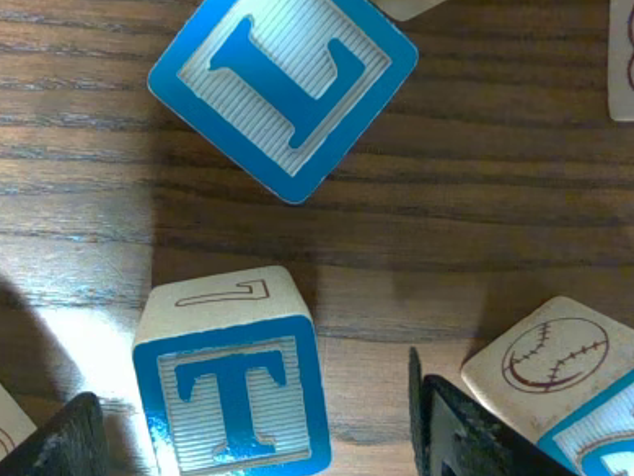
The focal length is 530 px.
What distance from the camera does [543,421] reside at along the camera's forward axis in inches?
3.98

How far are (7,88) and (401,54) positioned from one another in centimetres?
7.4

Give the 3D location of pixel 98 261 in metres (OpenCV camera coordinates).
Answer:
(-0.046, 0.005, 0.106)

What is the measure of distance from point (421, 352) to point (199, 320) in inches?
2.30

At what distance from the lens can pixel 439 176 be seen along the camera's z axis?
0.117m

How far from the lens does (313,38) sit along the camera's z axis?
0.252ft

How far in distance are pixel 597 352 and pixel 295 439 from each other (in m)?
0.060

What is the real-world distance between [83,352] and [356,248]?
6.3 cm

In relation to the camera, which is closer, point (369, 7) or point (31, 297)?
point (369, 7)

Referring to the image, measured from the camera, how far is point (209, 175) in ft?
0.352

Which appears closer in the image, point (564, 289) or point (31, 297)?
point (31, 297)

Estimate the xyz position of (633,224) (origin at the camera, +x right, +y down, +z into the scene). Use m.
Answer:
(0.070, -0.003, 0.128)

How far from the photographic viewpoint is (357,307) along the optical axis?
11.9cm

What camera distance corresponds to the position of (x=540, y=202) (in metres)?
0.123

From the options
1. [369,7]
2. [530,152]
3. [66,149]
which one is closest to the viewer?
[369,7]

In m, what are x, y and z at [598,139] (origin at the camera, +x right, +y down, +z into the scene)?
(0.060, -0.021, 0.122)

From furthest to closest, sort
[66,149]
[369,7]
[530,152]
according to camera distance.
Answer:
[530,152]
[66,149]
[369,7]

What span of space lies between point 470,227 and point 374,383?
0.136 ft

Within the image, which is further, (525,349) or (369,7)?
(525,349)

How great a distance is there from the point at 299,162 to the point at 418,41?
1.84 inches

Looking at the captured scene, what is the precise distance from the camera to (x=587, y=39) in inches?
4.62

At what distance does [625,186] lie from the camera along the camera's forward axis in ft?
0.413

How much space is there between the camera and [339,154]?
8.1cm
